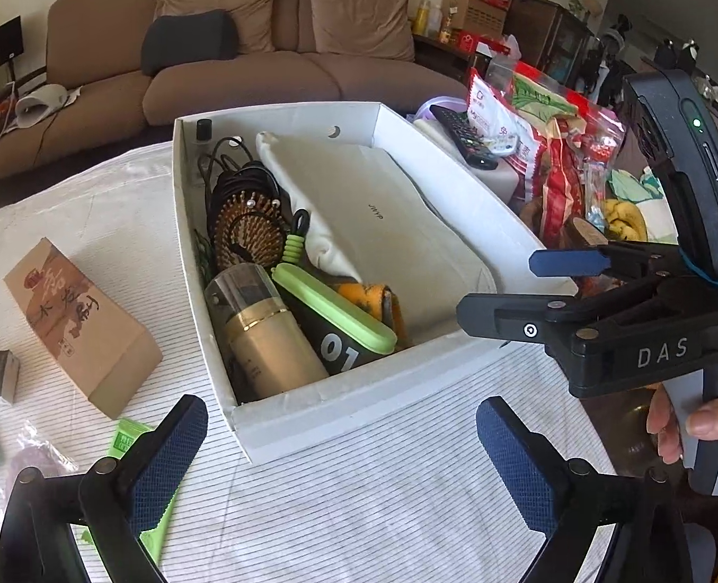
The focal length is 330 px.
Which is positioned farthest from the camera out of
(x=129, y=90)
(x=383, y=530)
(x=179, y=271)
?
(x=129, y=90)

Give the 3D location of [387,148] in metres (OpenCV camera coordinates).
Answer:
(0.047, -0.226, 0.480)

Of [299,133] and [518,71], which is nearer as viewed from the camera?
[299,133]

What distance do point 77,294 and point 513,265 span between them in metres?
0.445

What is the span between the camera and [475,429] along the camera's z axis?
267mm

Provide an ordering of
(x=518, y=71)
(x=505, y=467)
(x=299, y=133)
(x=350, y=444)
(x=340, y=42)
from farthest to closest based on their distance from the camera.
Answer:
1. (x=340, y=42)
2. (x=518, y=71)
3. (x=299, y=133)
4. (x=350, y=444)
5. (x=505, y=467)

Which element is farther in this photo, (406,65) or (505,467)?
(406,65)

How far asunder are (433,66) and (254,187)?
149.1 cm

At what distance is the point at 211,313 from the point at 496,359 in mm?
272

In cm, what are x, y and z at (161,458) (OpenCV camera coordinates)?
(-5.5, 4.7, 7.1)

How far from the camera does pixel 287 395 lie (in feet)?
0.498

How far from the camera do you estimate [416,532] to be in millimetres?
201

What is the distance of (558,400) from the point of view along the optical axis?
0.983 feet

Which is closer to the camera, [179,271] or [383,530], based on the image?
[383,530]

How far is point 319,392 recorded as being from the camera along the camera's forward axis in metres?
0.157

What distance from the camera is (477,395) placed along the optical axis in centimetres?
29.0

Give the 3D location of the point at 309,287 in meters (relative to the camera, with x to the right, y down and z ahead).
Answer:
(-0.034, -0.003, 0.222)

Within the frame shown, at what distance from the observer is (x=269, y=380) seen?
0.610 feet

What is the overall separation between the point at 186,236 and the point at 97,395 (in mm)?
141

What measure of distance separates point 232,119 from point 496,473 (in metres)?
0.506

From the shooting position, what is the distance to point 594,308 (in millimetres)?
91

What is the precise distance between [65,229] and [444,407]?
0.532 meters

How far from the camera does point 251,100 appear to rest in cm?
83.5
